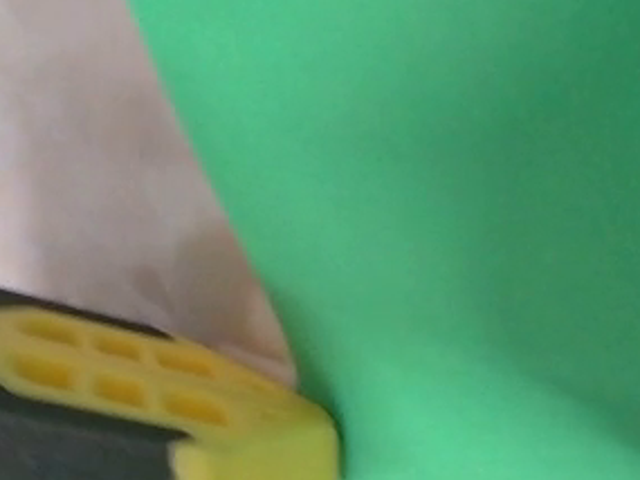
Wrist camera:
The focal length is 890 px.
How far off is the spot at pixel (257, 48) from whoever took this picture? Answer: The scene depth at the spot at pixel (257, 48) is 154 mm.
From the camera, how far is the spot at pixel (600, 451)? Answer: Along the camera's viewing axis, the spot at pixel (600, 451) is 120 mm out.
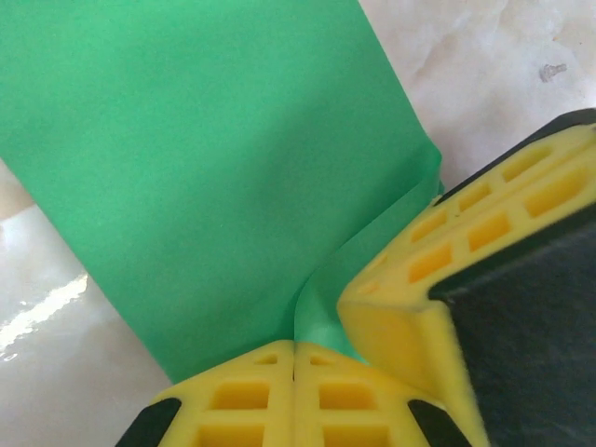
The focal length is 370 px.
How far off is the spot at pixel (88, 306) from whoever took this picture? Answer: The scene depth at the spot at pixel (88, 306) is 79 mm.
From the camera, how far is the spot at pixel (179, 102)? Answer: Along the camera's viewing axis, the spot at pixel (179, 102) is 85 mm out.
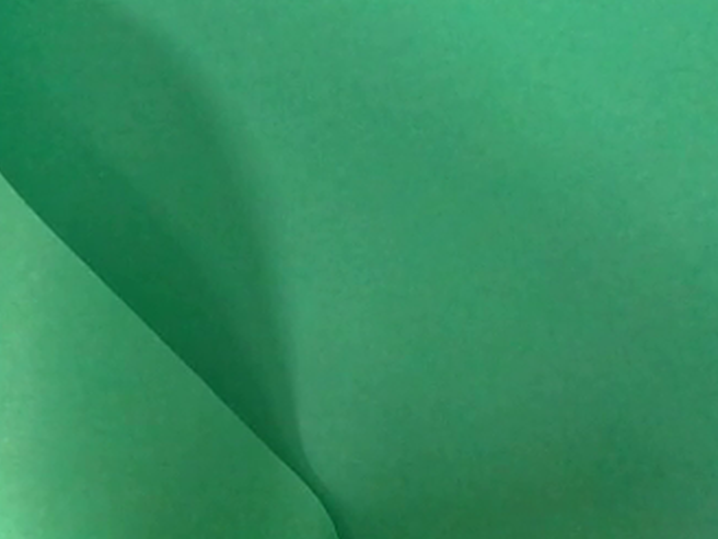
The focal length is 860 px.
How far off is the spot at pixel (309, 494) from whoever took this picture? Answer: The scene depth at the spot at pixel (309, 494) is 87 mm.
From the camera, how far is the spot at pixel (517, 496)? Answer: Along the camera's viewing axis, the spot at pixel (517, 496) is 84 mm out.
